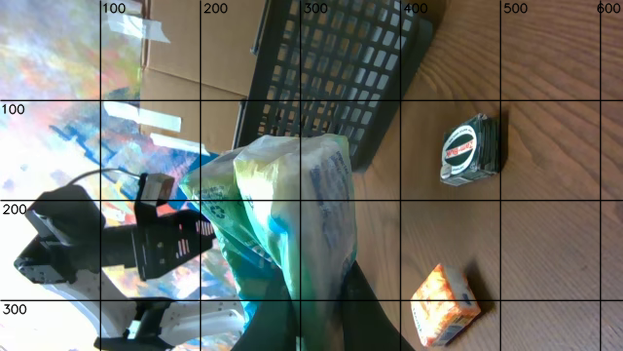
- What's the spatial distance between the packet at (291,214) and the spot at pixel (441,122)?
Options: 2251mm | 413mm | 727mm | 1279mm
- 413mm
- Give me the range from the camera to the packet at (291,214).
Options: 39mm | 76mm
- 76mm
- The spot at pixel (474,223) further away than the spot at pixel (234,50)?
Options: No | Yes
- No
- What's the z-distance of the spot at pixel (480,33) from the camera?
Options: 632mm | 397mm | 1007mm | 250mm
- 397mm
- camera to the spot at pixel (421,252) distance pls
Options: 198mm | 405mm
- 405mm
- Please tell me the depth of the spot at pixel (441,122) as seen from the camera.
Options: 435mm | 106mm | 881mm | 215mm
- 435mm
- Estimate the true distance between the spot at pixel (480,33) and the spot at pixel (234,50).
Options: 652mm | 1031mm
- 652mm
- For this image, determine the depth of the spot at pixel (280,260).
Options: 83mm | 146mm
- 83mm
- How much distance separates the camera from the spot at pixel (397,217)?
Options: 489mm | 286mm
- 489mm
